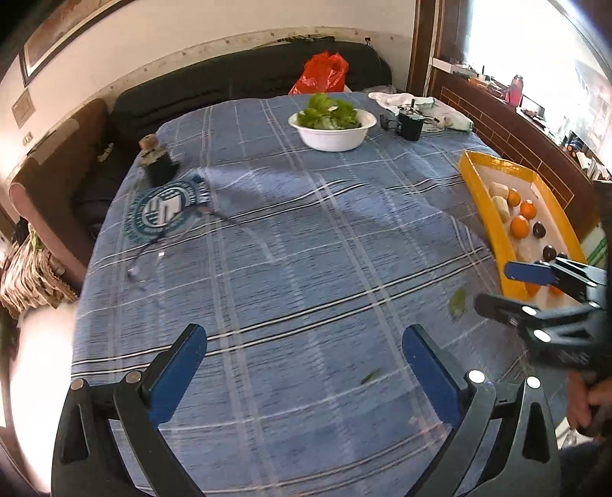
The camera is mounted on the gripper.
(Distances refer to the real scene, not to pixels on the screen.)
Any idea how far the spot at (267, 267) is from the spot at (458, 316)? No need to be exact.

223 millimetres

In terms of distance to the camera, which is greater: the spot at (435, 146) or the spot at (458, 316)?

the spot at (435, 146)

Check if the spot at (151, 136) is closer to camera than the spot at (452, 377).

no

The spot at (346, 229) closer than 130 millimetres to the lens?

no

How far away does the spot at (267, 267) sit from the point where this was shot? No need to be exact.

258 millimetres

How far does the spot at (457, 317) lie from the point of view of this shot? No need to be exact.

214 millimetres

